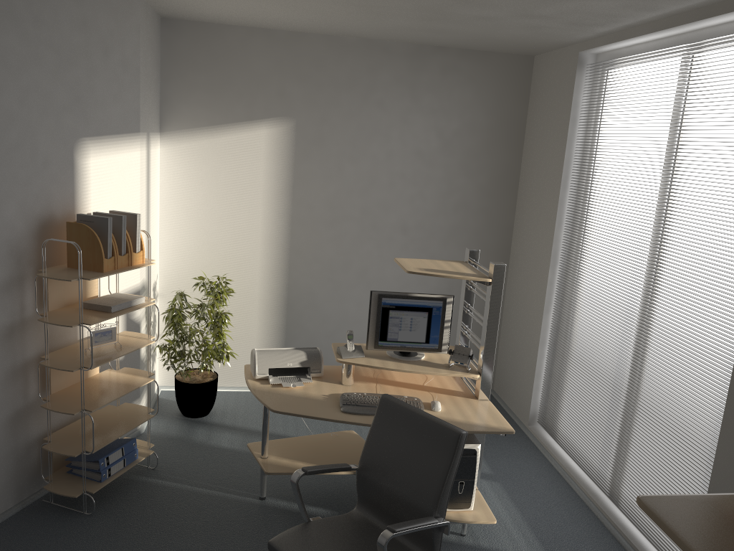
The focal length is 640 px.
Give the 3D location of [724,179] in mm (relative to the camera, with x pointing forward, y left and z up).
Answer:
(3133, -1761, 472)

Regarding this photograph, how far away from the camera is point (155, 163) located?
4.86 meters

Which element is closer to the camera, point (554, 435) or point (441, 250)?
point (554, 435)

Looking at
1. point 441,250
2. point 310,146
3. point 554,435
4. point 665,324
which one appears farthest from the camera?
point 441,250

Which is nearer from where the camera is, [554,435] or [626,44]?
[626,44]

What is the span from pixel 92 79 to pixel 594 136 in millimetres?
3258

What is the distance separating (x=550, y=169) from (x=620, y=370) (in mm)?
1702

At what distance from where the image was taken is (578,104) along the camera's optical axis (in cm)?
462

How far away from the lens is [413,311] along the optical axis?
390 cm

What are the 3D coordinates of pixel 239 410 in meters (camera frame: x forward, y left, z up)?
(5.14, 1.03, -1.09)

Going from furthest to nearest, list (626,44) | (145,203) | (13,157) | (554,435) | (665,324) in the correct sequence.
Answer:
(554,435) → (145,203) → (626,44) → (665,324) → (13,157)

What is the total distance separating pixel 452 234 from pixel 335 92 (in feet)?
5.07

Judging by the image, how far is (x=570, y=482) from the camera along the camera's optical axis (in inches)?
171

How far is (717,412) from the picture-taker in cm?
312

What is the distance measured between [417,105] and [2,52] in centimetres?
306

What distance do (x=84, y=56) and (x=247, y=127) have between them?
1.57 meters

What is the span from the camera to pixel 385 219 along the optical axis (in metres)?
5.40

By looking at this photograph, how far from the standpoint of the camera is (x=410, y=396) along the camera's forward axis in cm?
379

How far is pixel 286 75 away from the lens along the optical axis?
503cm

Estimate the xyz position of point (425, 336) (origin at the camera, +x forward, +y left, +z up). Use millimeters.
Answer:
(3937, -362, -375)

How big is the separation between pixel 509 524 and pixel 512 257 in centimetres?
246

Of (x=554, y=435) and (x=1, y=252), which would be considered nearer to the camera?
(x=1, y=252)

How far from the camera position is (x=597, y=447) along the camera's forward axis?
4190 millimetres
